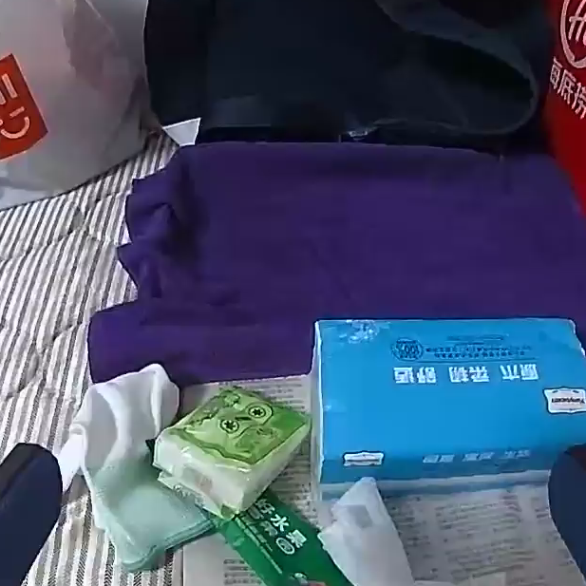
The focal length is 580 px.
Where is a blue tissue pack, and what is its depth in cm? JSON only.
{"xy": [413, 404], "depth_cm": 28.0}
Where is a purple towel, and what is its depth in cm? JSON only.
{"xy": [250, 241], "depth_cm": 44.4}
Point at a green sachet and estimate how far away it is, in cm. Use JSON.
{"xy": [271, 537], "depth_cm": 27.2}
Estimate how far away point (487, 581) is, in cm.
24.1
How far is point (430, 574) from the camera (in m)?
0.27
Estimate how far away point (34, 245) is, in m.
0.45
